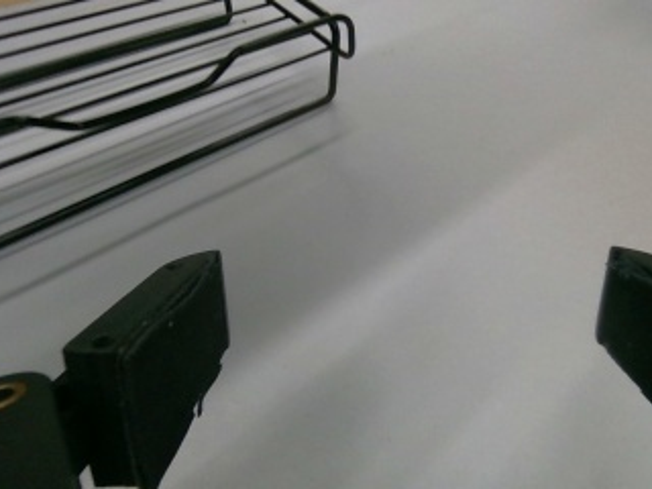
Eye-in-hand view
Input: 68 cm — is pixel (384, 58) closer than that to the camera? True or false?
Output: true
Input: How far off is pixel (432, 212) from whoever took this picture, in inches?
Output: About 7.6 in.
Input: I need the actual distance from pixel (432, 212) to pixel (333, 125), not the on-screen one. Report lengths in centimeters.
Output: About 7.4 cm, straight-line.
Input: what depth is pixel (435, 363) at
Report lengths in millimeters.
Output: Maybe 150 mm.
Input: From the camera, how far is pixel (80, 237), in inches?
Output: It's roughly 7.2 in from the lens.
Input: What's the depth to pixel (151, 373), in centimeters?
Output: Its depth is about 6.8 cm.
